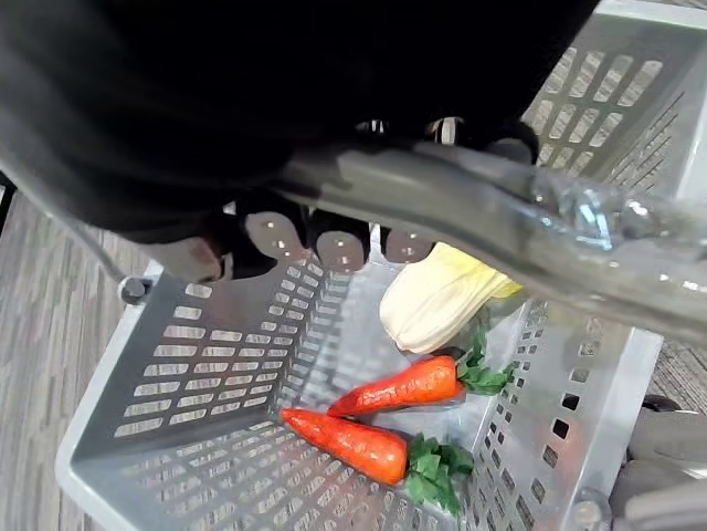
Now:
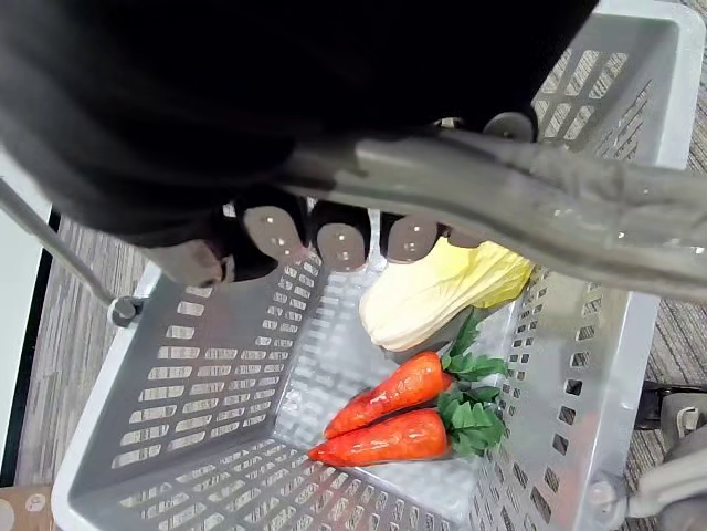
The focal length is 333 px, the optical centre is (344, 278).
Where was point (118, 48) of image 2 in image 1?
on the gripper
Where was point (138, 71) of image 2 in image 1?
on the gripper
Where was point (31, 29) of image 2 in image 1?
on the gripper
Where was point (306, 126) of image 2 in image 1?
on the gripper
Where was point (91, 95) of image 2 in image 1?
on the gripper
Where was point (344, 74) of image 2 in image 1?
on the gripper
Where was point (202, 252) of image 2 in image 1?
on the gripper
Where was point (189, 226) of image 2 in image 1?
on the gripper
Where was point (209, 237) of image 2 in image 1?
on the gripper
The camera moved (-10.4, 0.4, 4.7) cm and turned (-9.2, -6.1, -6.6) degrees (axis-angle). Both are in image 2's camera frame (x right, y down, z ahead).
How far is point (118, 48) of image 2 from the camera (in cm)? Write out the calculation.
Same point in image 1: it moves with the camera, so can't triangulate
Estimated depth ≈ 4.0 cm
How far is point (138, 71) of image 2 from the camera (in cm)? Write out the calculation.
Same point in image 1: it moves with the camera, so can't triangulate
Estimated depth ≈ 4.2 cm
